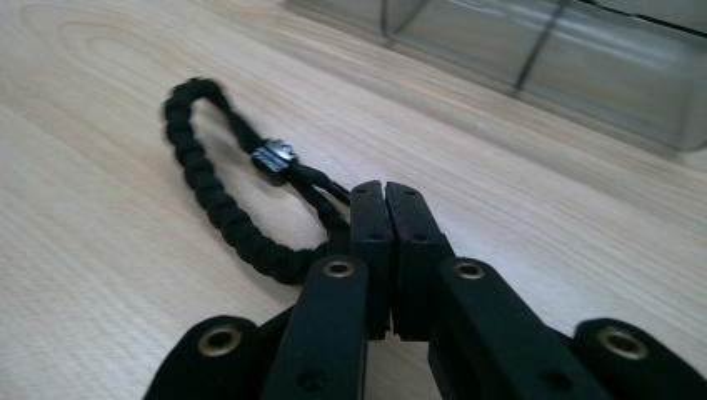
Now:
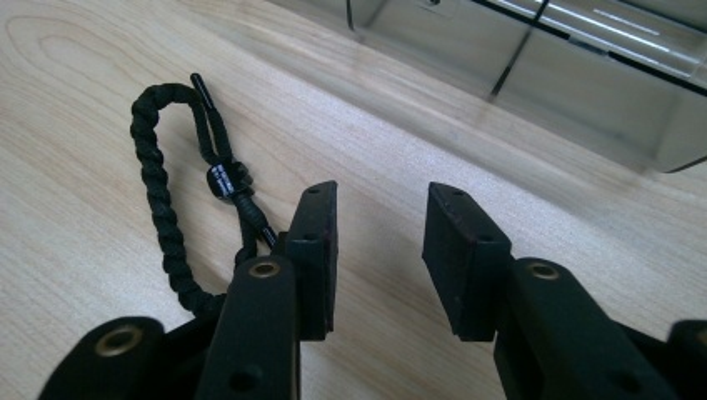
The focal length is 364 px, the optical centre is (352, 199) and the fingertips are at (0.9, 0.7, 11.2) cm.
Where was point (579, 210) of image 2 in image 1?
[612, 190]
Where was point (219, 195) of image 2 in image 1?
[268, 171]
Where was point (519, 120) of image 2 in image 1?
[543, 113]
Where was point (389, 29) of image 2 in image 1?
[419, 33]
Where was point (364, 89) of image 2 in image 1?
[393, 84]
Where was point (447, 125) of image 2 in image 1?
[474, 115]
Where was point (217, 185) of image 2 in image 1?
[263, 164]
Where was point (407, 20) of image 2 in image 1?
[437, 26]
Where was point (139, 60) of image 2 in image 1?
[179, 57]
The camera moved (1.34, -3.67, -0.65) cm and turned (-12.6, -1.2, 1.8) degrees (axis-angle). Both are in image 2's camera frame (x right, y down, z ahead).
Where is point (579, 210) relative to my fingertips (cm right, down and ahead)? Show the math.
Match in image 1: (612, 190)
Lens distortion: small
Without the rotation = (612, 190) rotated by (12.6, 1.2, -1.8) degrees = (631, 98)
Shift in y = 98 − 210 = -112 px
Pixels from centre = 98 − 199 = -101 px
Depth = (focal length × move down − pixels from centre × move ahead) ÷ shift = (364 × (-3.67) − (-101) × (-0.65)) ÷ (-112) = (-1335.88 − 65.65) ÷ (-112) = -1401.53 ÷ (-112) = 12.5 cm
Right of the camera = (x − centre x) × depth ÷ focal length = (579 − 352) × 12.5 ÷ 364 = 7.8 cm
Down from the camera = (y − centre y) × depth ÷ focal length = (210 − 199) × 12.5 ÷ 364 = 0.4 cm
Offset = (right, down, depth) − fingertips = (7.8, 0.4, 12.5) − (0.9, 0.7, 11.2) = (6.9, -0.3, 1.3) cm
Between the fingers? no
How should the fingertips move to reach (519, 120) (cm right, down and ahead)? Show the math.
Match in image 1: (543, 113)
Lens distortion: small
Without the rotation = (543, 113) rotated by (12.6, 1.2, -1.8) degrees = (565, 14)
Shift in y = 14 − 120 = -106 px
Pixels from centre = 14 − 199 = -185 px
Depth = (focal length × move down − pixels from centre × move ahead) ÷ shift = (364 × (-3.67) − (-185) × (-0.65)) ÷ (-106) = (-1335.88 − 120.25) ÷ (-106) = -1456.13 ÷ (-106) = 13.7 cm
Right of the camera = (x − centre x) × depth ÷ focal length = (519 − 352) × 13.7 ÷ 364 = 6.3 cm
Down from the camera = (y − centre y) × depth ÷ focal length = (120 − 199) × 13.7 ÷ 364 = -3.0 cm
Offset = (right, down, depth) − fingertips = (6.3, -3.0, 13.7) − (0.9, 0.7, 11.2) = (5.4, -3.7, 2.5) cm
Between the fingers? no
